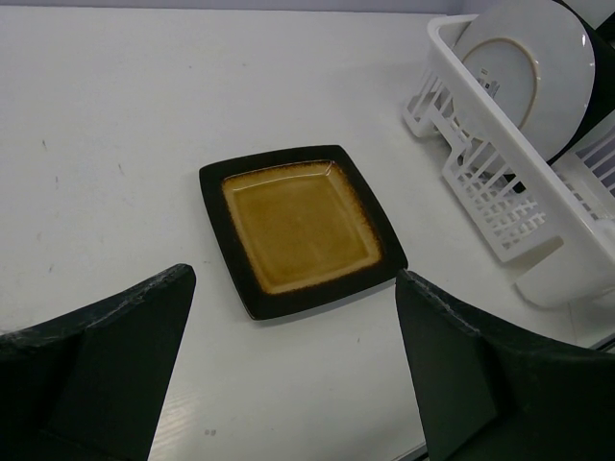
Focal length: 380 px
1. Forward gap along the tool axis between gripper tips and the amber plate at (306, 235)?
About 19.2cm
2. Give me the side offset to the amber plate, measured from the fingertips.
Right: 0.3cm
